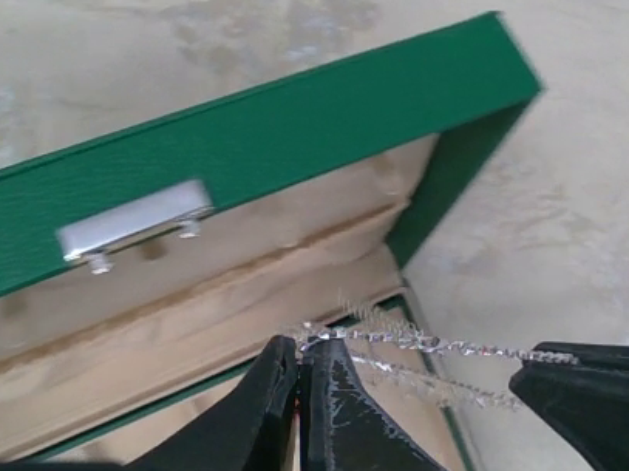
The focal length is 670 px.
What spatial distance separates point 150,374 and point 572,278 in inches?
10.69

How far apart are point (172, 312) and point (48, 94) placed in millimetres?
168

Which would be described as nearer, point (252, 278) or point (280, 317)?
point (252, 278)

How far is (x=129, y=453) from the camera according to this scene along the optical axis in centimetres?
31.3

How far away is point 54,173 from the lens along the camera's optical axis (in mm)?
154

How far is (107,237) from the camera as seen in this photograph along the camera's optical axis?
14.7 cm

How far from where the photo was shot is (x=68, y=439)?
0.297 meters

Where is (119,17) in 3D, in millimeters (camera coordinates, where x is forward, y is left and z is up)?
(381, 110, 123)

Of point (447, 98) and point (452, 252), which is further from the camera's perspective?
point (452, 252)

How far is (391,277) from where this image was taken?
334mm

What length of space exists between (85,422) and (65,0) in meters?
0.230

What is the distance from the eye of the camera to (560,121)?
17.13 inches

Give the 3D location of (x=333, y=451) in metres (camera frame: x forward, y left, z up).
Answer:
(0.082, -0.002, -0.027)

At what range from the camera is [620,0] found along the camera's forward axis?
45.7cm

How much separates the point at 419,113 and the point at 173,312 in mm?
144

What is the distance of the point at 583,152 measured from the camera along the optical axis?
436 mm

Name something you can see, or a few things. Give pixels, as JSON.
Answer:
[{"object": "chain", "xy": [425, 348]}]

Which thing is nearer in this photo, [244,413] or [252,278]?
[244,413]
